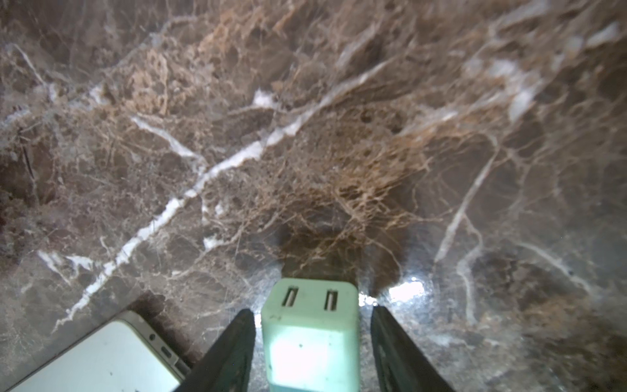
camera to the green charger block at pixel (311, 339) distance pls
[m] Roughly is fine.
about 0.08m
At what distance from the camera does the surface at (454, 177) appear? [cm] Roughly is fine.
about 8cm
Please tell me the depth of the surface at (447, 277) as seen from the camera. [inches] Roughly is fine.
about 4in
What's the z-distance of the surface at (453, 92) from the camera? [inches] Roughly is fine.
about 3in
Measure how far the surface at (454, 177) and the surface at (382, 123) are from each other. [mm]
about 33mm
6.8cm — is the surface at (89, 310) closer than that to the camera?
no
